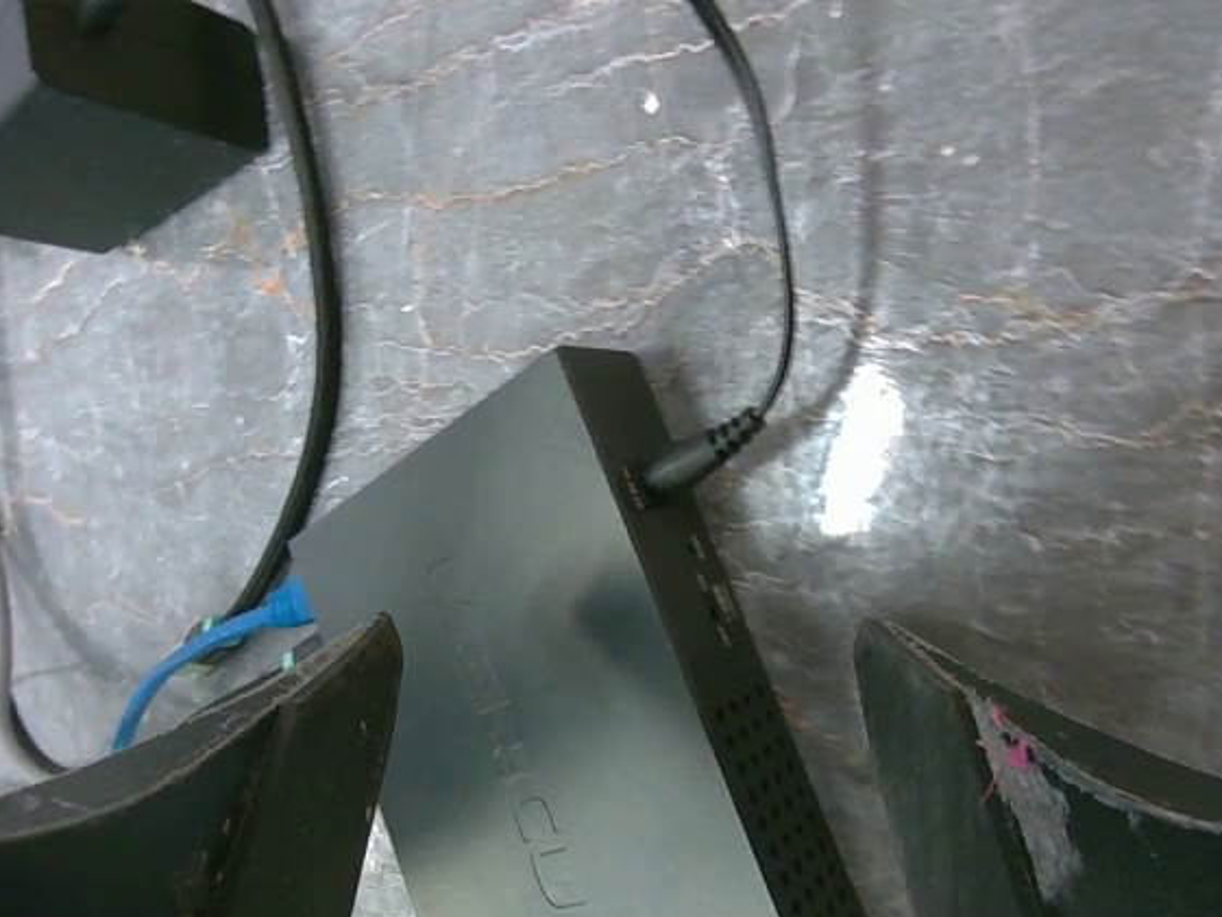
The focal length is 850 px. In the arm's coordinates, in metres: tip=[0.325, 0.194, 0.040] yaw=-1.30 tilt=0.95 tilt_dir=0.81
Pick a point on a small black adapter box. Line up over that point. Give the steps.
Small black adapter box: at (86, 136)
Spot straight below the gripper: (641, 639)
Offset right in the picture ≈ -0.164 m
Offset up in the picture ≈ 0.117 m
Picture right, in the arm's axes = (cos(yaw), sin(yaw)) = (cos(-1.30), sin(-1.30)) = (0.267, -0.964)
Picture up, in the arm's axes = (-sin(yaw), cos(yaw)) = (0.964, 0.267)
Move = offset right · picture right + offset up · picture up = -0.164 · (0.267, -0.964) + 0.117 · (0.964, 0.267) = (0.069, 0.189) m
New position = tip + move = (0.325, 0.194) + (0.069, 0.189) = (0.394, 0.383) m
Distance to move = √(0.069² + 0.189²) = 0.201 m
Lined up before the move (within 0.02 m)? 0.201 ≥ 0.02, so no
